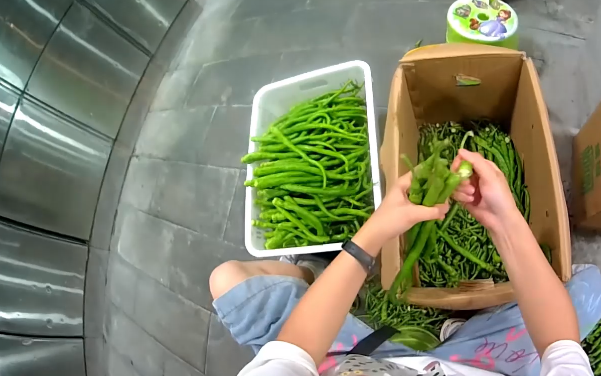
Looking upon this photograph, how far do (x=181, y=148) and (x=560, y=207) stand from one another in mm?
1588

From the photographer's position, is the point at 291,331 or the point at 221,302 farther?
the point at 221,302

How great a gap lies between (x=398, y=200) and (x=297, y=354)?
0.236 metres

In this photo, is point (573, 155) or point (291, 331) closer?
point (291, 331)

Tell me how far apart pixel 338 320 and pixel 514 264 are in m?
0.255

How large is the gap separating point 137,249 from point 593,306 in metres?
1.863

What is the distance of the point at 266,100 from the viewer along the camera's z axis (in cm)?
99.6

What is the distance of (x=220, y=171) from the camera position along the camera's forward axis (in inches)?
53.46

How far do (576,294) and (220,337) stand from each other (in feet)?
4.086

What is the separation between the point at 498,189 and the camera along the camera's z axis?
0.331 meters

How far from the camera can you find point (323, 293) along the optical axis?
0.393 metres

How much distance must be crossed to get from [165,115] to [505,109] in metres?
1.751

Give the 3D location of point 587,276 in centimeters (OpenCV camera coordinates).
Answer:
(51.0, 16.5, 35.8)

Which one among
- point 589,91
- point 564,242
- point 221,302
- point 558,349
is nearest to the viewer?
point 558,349

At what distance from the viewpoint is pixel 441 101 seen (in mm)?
791

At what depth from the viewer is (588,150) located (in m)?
0.555

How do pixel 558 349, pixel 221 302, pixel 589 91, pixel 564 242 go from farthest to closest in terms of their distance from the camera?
pixel 589 91 → pixel 221 302 → pixel 564 242 → pixel 558 349

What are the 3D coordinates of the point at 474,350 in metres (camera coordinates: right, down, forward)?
(0.302, 0.305, 0.441)

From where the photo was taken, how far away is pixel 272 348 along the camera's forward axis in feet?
1.162

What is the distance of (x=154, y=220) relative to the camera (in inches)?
58.97

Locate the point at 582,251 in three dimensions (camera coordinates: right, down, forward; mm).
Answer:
(832, 194, 619)

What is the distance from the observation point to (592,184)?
52.6 cm
